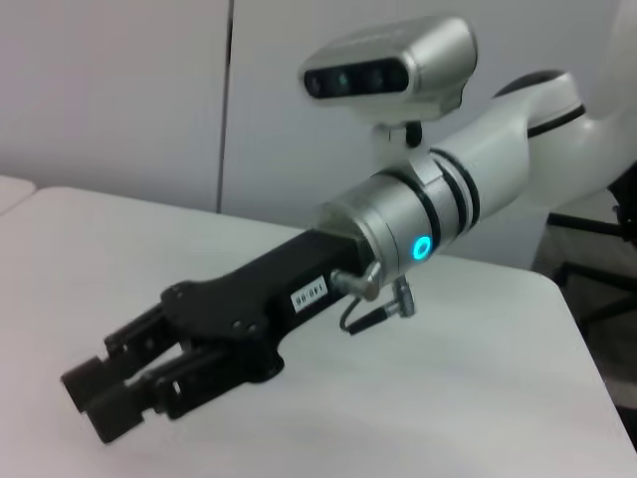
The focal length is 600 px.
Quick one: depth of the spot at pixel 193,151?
about 70.7 centimeters
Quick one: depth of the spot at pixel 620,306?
about 204.8 centimeters
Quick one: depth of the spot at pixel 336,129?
about 67.6 centimeters
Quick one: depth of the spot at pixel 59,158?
about 73.1 centimeters
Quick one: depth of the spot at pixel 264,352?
about 26.1 centimeters
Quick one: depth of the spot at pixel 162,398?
about 25.1 centimeters
